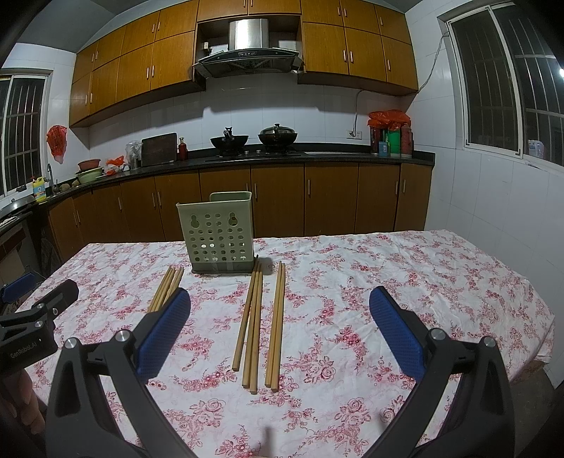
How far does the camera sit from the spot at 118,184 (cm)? Roughly 142.8 cm from the viewpoint.
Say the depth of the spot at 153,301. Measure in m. 0.316 m or so.
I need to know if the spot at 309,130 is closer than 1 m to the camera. Nope
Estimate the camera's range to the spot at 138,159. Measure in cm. 182.4 cm from the camera.
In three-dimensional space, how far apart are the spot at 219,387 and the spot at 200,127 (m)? I get 2.148 m.
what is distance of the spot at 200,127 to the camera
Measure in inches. About 72.6 in.
